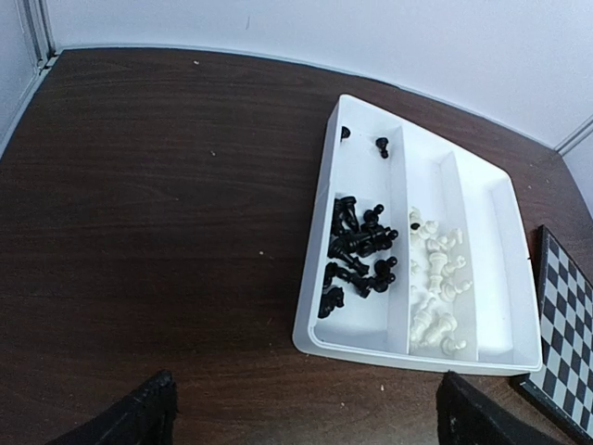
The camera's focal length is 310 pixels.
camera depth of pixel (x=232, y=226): 10 in
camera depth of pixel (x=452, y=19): 15 in
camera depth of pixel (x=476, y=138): 19 in
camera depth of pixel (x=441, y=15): 14 in
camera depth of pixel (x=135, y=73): 12 in
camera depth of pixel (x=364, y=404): 9 in
